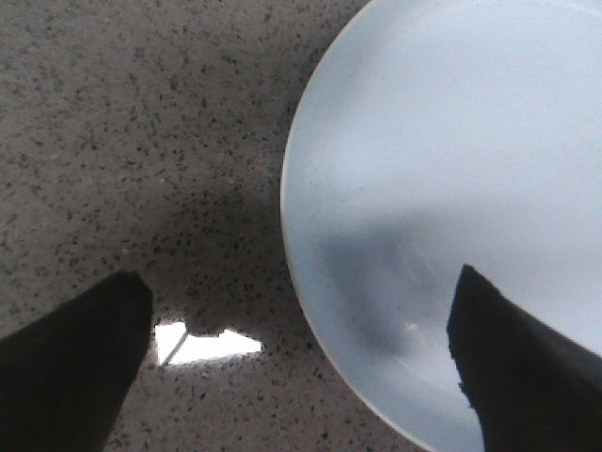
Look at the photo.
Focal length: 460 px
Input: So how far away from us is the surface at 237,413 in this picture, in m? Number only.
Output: 0.172
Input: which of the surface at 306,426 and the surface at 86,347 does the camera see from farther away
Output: surface at 306,426
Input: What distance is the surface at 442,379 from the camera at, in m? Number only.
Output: 0.169
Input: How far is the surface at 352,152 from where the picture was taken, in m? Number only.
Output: 0.174
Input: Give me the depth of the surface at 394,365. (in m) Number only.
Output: 0.167
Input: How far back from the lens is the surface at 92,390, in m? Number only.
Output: 0.082
